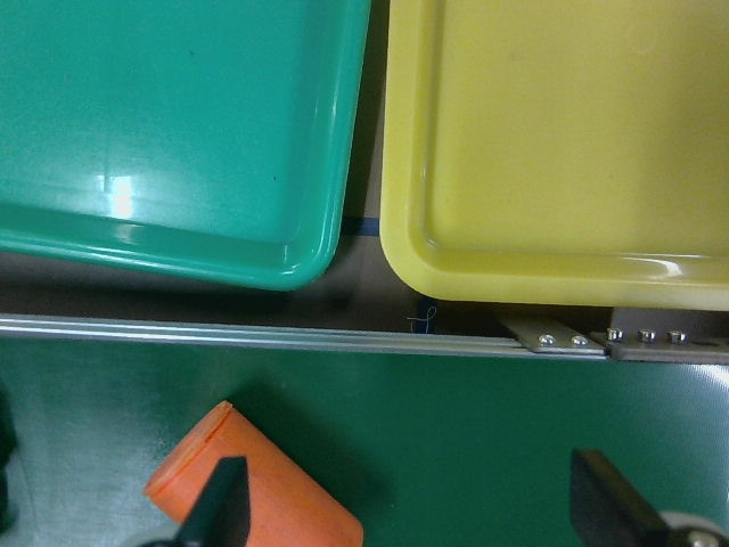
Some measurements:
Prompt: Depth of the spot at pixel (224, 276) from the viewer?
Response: Around 26.3 centimeters

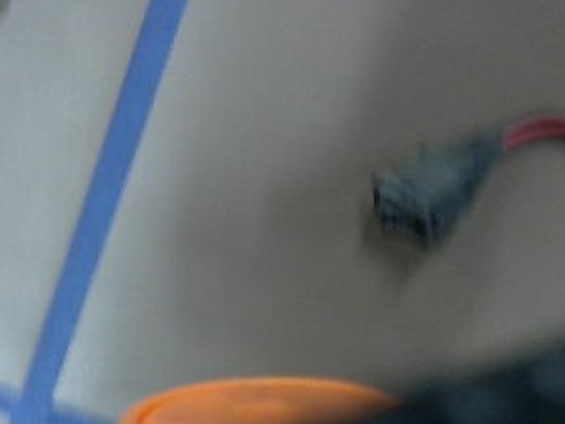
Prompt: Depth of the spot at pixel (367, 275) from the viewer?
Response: Around 27.0 centimeters

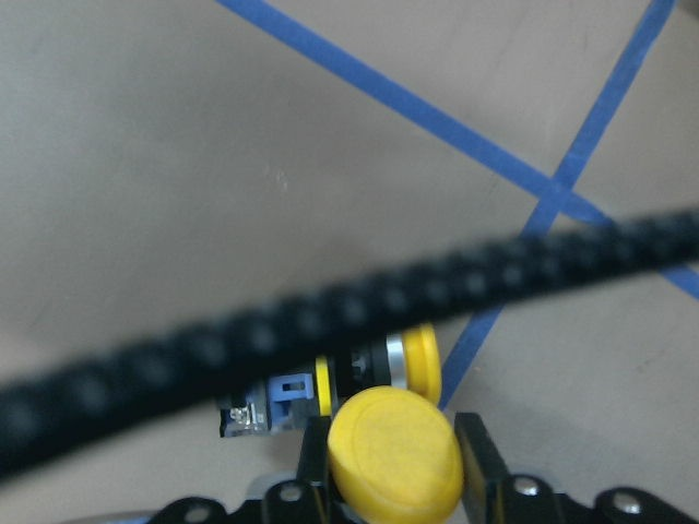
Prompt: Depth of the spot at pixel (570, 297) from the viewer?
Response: Around 21.5 centimeters

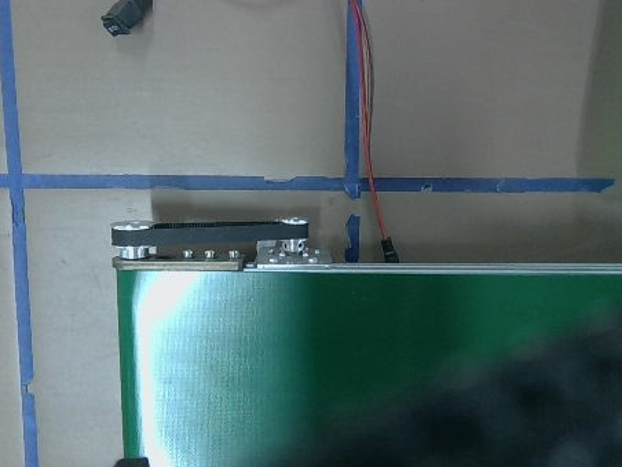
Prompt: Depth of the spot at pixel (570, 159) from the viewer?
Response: Around 45.5 centimeters

